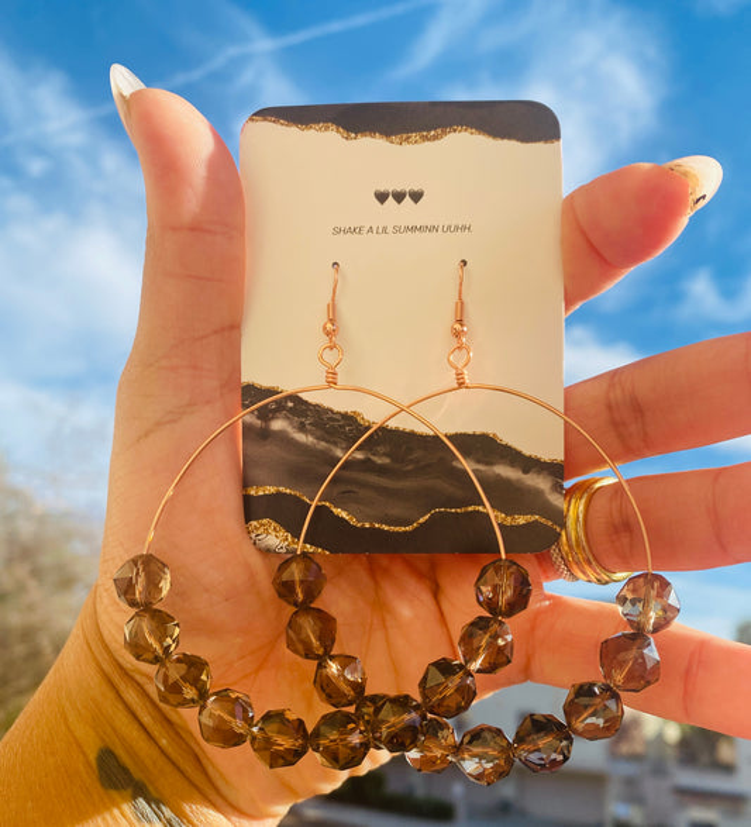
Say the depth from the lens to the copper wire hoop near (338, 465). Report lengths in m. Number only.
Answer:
0.218
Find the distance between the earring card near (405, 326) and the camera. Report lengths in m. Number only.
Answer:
0.225
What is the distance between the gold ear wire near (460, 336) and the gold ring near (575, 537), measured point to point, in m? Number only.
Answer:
0.046
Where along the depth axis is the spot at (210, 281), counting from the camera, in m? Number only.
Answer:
0.226
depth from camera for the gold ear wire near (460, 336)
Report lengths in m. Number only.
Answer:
0.222
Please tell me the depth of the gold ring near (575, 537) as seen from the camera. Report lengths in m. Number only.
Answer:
0.221
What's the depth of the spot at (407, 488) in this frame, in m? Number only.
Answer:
0.223
